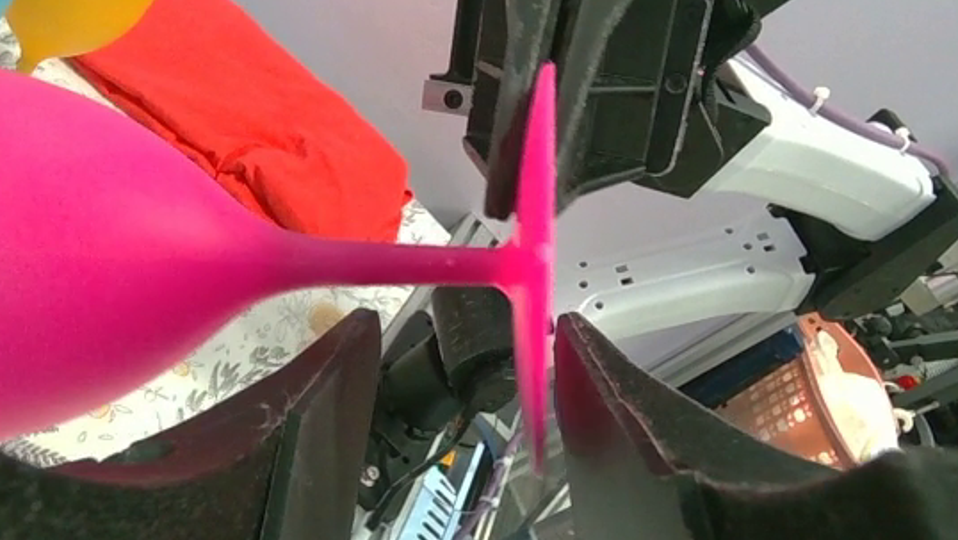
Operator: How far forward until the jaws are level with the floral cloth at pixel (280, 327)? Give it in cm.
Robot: 20.0 cm
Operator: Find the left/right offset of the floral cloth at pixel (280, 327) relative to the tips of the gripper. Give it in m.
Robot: left: 0.141 m
